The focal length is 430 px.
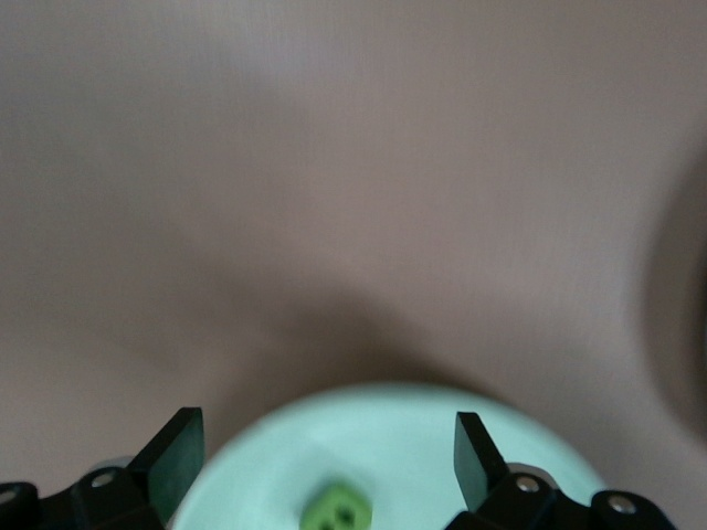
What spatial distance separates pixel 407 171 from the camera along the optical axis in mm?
169

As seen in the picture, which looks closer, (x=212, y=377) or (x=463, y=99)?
(x=463, y=99)

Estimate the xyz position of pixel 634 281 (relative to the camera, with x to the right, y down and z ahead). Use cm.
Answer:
(11.2, 0.5, 17.2)

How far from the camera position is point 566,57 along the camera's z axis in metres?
0.158

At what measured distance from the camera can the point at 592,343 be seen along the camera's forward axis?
177 mm

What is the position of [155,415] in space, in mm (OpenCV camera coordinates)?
(-93, 67, 195)

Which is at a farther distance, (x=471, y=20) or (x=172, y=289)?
(x=172, y=289)

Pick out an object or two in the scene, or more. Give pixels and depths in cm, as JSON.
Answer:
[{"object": "plate", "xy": [419, 441], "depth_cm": 18.2}]

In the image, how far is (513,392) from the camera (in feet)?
0.598

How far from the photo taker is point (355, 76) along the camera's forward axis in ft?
0.537

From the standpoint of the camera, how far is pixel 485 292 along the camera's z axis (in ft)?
0.576

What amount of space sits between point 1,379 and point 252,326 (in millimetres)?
123

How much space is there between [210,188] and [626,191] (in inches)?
6.52

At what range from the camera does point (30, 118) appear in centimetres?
17.4

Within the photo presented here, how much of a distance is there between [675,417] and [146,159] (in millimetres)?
247

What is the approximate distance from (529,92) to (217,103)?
12.1 centimetres

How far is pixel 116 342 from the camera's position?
190mm

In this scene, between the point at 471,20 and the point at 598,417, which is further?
the point at 598,417
